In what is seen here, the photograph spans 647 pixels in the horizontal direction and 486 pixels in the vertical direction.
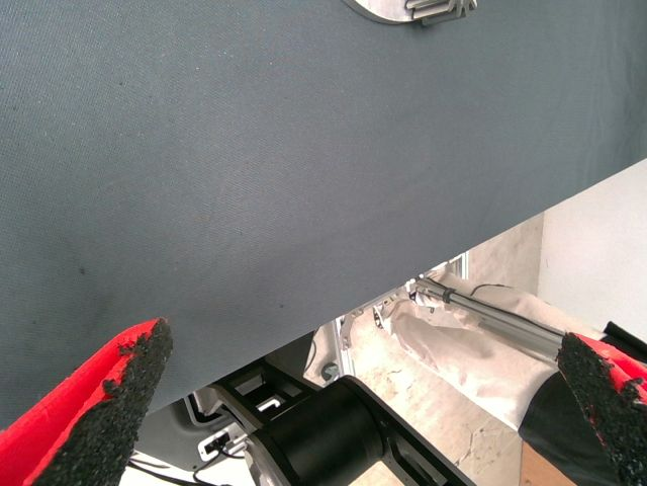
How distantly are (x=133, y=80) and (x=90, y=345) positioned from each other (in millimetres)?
115

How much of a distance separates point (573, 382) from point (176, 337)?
0.170m

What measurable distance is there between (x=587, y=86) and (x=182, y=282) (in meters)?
0.422

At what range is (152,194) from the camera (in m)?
0.173

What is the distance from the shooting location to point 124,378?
0.075 meters

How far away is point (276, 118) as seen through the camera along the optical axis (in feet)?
0.654

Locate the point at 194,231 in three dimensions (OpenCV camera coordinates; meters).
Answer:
(-0.065, -0.007, 0.188)

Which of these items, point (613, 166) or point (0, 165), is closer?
point (0, 165)

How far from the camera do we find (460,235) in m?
0.317

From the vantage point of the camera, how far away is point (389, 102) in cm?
24.0

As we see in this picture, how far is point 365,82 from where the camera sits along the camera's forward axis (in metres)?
0.226

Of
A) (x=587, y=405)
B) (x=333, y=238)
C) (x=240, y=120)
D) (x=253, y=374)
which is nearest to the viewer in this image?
(x=587, y=405)

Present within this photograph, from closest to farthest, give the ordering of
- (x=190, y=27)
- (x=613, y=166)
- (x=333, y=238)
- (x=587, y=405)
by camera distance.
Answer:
(x=587, y=405)
(x=190, y=27)
(x=333, y=238)
(x=613, y=166)

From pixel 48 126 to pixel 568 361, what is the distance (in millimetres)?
186

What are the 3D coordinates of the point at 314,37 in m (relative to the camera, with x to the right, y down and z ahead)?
(-0.008, -0.107, 0.201)

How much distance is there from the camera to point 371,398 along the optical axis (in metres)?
0.527

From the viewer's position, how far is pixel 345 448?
488 mm

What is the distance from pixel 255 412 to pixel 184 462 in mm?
400

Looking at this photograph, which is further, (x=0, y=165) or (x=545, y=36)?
(x=545, y=36)

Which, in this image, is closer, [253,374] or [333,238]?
[333,238]

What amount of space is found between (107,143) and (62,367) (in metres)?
0.097

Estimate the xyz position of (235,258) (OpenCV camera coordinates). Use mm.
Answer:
(-50, 6, 205)

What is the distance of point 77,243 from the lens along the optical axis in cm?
16.0
